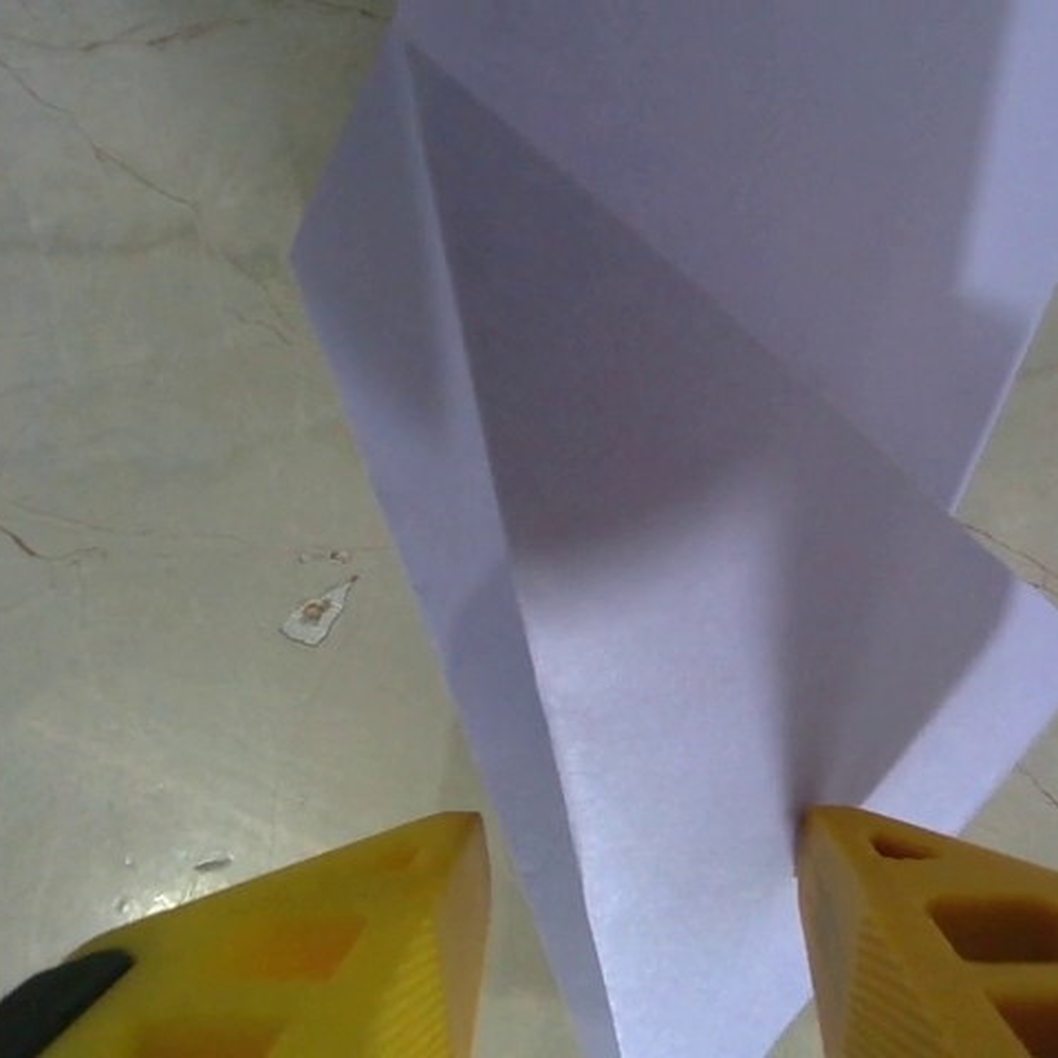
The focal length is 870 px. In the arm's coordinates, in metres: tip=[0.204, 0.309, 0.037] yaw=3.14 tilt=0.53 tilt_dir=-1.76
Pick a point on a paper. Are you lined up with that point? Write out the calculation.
Paper: pixel (706, 616)
Spot straight below the gripper: (638, 843)
Error right in the image ≈ 0.008 m
Error up in the image ≈ 0.026 m
Image right, in the arm's axes = (cos(yaw), sin(yaw)) = (cos(3.14), sin(3.14)) = (-1.000, 0.002)
Image up, in the arm's axes = (-sin(yaw), cos(yaw)) = (-0.002, -1.000)
Move = error right * image right + error up * image up = 0.008 * (-1.000, 0.002) + 0.026 * (-0.002, -1.000) = (-0.008, -0.026) m
New position = tip + move = (0.204, 0.309) + (-0.008, -0.026) = (0.196, 0.283) m
Length of the move = sqrt((-0.008)^2 + (-0.026)^2) = 0.027 m
Lined up (within 0.02 m)? 0.027 >= 0.02, so no
